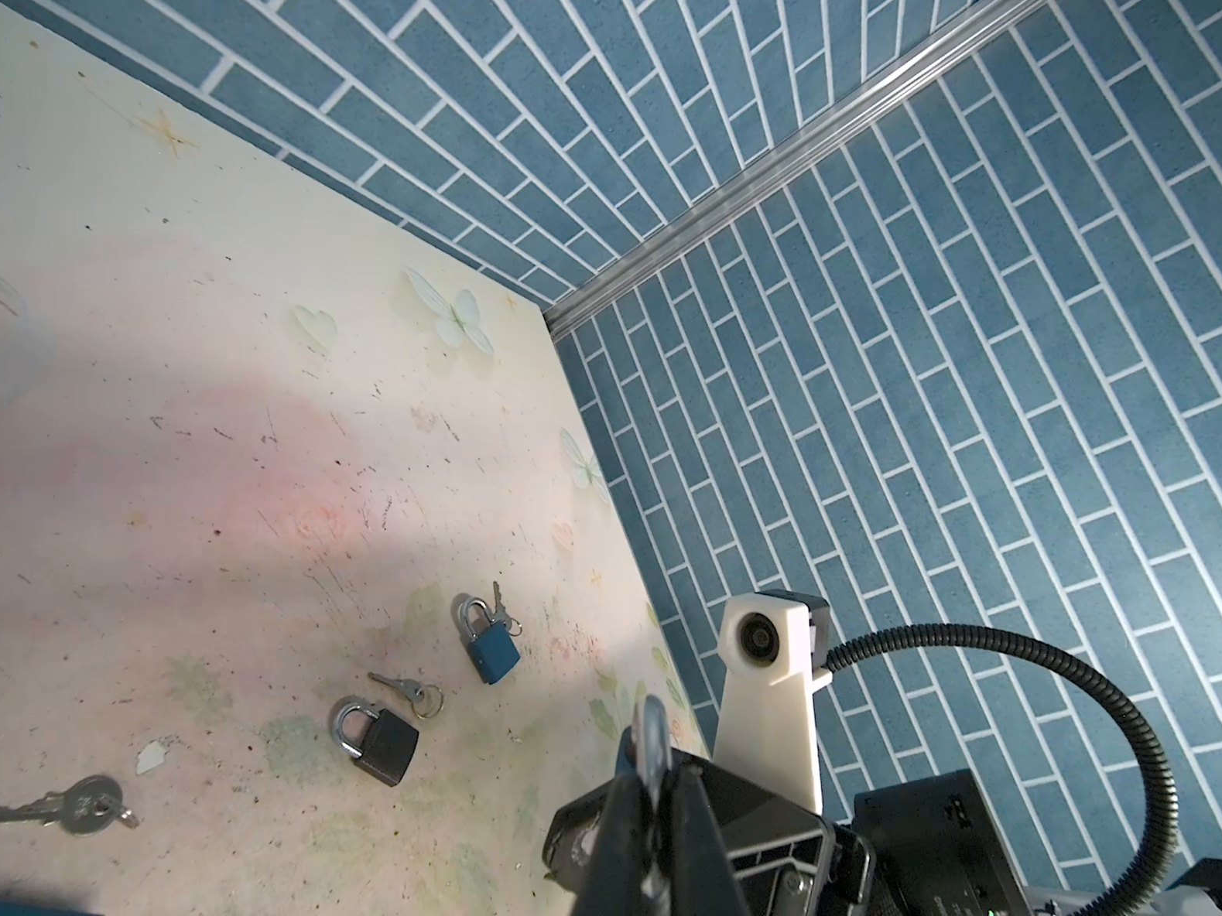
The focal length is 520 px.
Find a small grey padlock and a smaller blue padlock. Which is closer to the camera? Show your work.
Small grey padlock: pixel (391, 739), depth ≈ 31.5 cm
Smaller blue padlock: pixel (489, 637), depth ≈ 41.8 cm
Depths: 31.5 < 41.8
Answer: small grey padlock
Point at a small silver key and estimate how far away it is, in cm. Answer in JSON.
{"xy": [87, 808], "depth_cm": 20.5}
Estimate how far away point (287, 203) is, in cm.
42.1
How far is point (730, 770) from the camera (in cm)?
21.2
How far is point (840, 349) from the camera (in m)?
0.690
